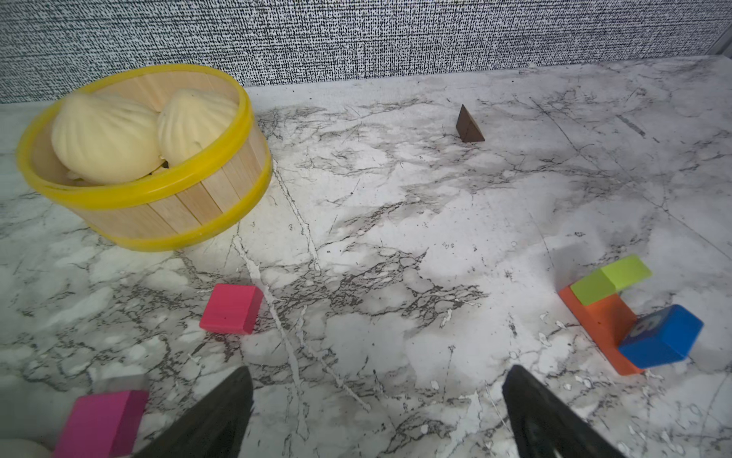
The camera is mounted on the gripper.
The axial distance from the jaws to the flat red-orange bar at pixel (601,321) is 2.7 in.
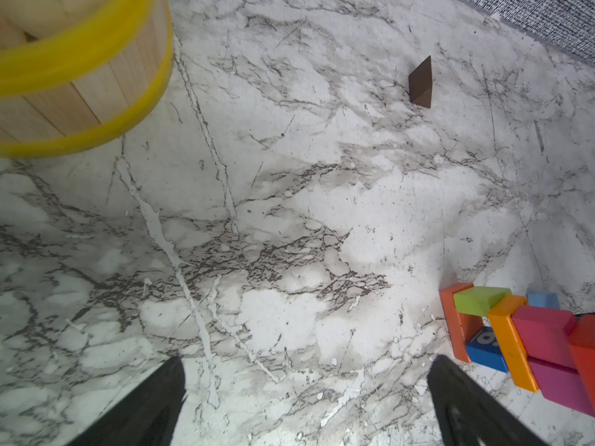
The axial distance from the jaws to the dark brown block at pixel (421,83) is 8.4 in.
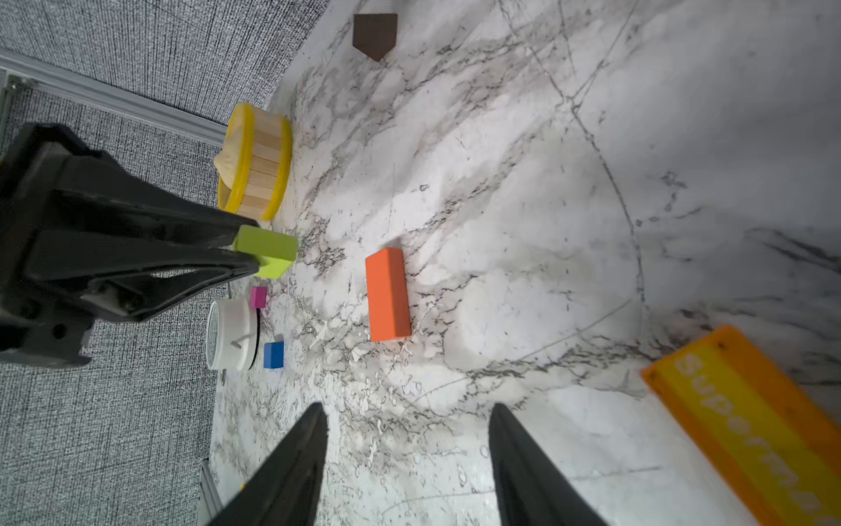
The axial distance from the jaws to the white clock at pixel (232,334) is 11.1 in.
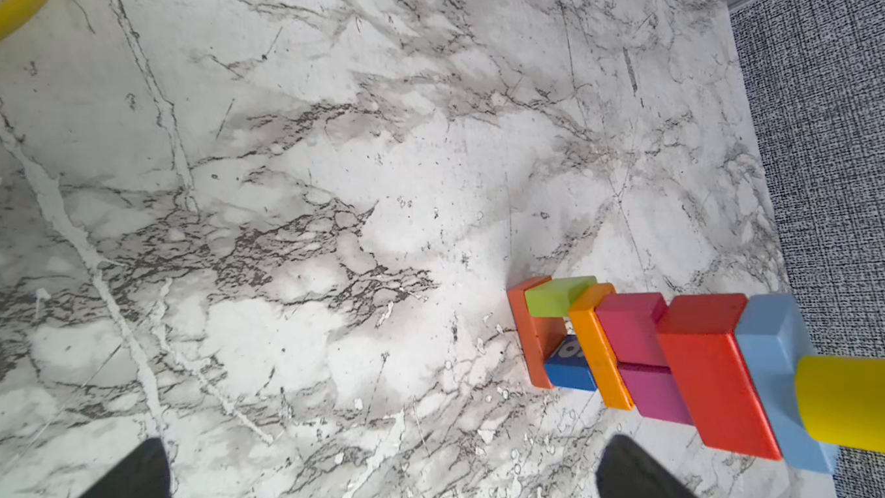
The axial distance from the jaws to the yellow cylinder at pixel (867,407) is 1.7 in.
